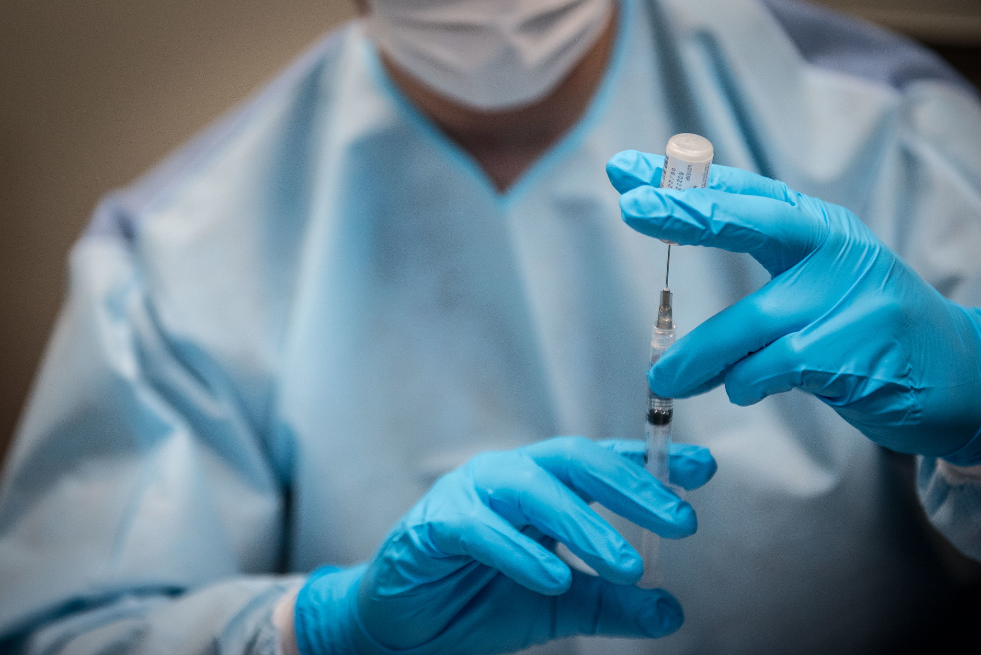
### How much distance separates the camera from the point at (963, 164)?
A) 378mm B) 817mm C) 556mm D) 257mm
C

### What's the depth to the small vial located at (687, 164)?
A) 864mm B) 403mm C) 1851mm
B

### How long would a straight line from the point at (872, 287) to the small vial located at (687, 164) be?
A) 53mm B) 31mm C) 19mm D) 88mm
D

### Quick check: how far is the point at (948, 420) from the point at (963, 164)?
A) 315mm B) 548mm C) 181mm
C

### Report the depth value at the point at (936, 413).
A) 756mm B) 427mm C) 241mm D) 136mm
B

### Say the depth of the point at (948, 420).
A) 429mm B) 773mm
A

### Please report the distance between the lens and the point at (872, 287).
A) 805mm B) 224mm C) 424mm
C

